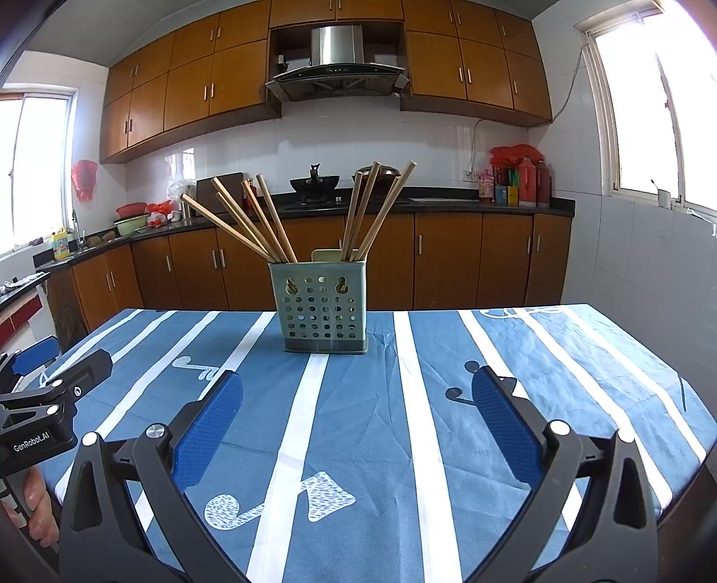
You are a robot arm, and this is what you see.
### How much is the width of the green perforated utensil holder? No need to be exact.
128 millimetres

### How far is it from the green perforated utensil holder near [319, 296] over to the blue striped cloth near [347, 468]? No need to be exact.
227 millimetres

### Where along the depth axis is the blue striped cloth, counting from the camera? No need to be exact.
222 millimetres

